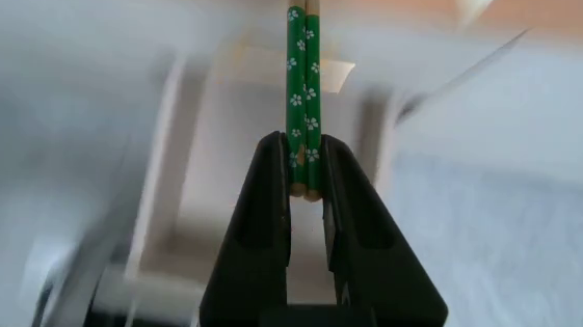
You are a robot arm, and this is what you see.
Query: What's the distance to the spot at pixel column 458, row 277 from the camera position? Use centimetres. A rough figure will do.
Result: The depth is 95 centimetres.
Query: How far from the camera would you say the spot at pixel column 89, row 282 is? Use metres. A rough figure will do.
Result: Roughly 0.72 metres from the viewpoint.
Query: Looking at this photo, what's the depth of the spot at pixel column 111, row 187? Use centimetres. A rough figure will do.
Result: I'd estimate 98 centimetres.
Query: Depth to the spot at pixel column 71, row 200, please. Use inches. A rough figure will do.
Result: Approximately 39 inches.
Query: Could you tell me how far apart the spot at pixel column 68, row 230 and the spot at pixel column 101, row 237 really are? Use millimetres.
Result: ~306 millimetres
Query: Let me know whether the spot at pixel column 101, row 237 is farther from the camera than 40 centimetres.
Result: Yes.
